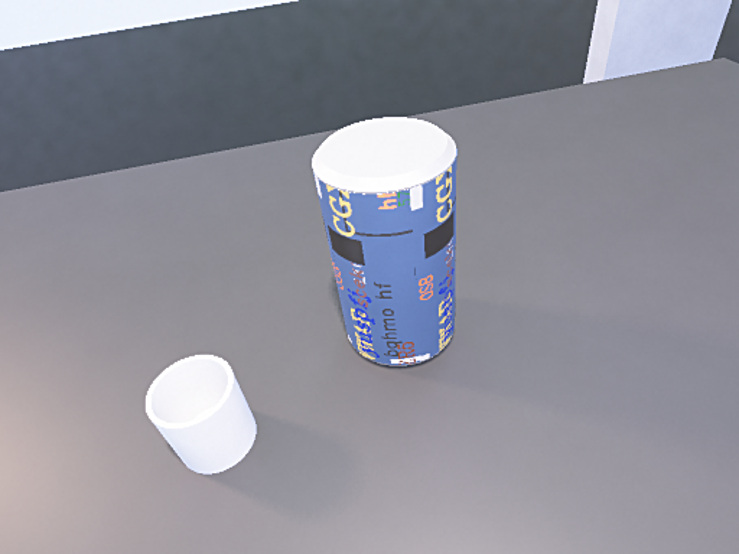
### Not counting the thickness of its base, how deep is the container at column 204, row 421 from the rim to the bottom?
1.6 inches.

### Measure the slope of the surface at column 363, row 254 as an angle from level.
90°.

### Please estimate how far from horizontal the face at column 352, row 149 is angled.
0°.

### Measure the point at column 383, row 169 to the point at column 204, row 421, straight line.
5.3 inches.

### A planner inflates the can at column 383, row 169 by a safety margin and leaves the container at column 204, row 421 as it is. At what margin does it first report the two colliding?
2.6 inches.

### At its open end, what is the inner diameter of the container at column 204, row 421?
1.4 inches.

